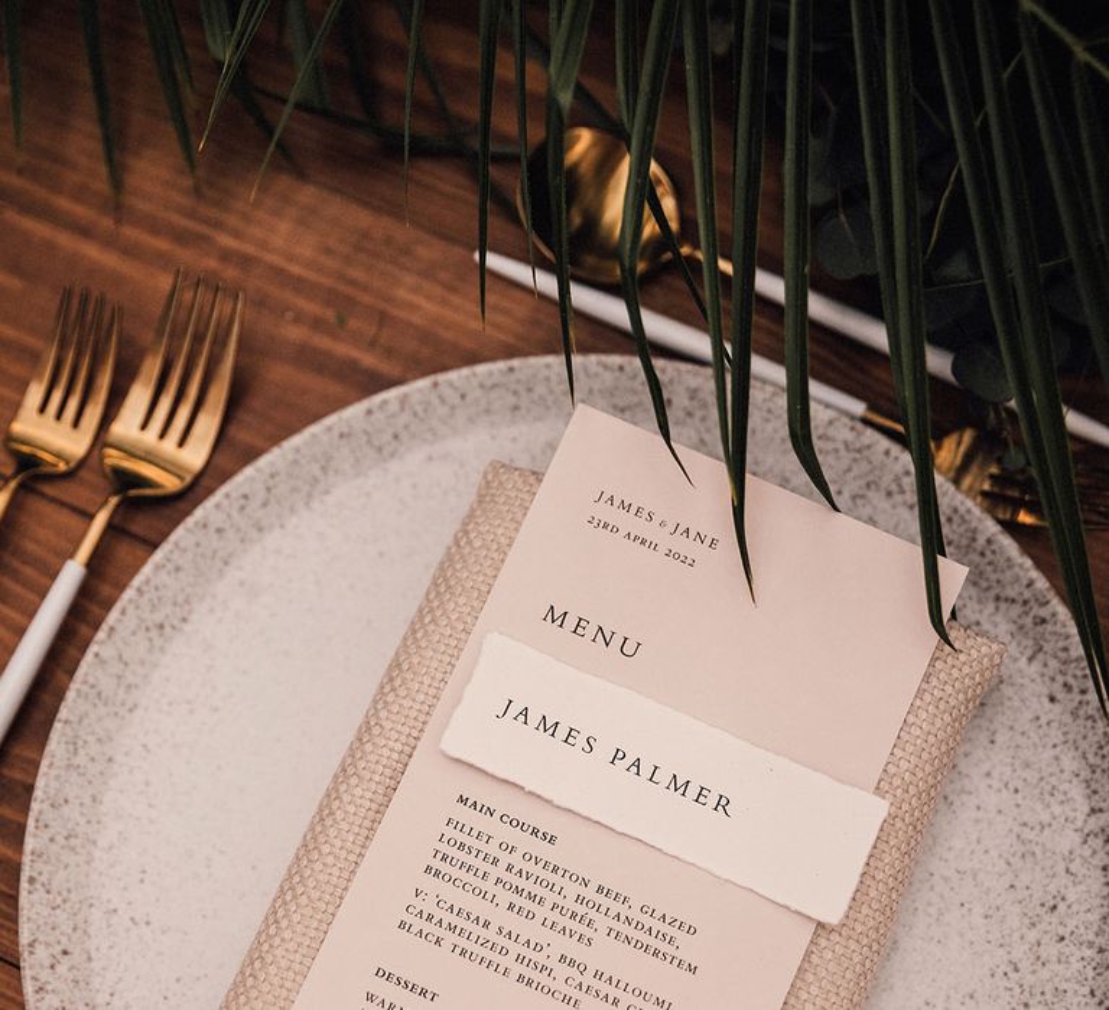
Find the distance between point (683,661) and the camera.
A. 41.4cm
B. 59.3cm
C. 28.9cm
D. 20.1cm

A

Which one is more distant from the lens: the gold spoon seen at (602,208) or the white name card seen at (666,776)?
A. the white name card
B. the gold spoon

B

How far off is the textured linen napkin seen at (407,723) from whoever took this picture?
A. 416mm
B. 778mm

A

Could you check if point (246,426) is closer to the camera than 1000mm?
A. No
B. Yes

B

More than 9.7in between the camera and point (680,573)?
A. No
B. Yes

B

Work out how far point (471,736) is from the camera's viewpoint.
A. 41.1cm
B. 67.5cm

A

